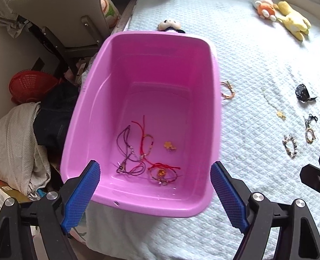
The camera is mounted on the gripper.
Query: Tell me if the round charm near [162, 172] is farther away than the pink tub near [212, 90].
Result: Yes.
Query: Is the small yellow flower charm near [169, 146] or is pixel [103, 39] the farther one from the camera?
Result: Pixel [103, 39].
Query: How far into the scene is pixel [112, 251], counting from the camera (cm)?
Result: 35.0 cm.
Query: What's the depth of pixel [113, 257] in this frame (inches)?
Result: 14.1 in.
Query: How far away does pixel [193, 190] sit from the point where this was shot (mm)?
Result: 291 mm.
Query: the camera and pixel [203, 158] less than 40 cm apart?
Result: Yes.
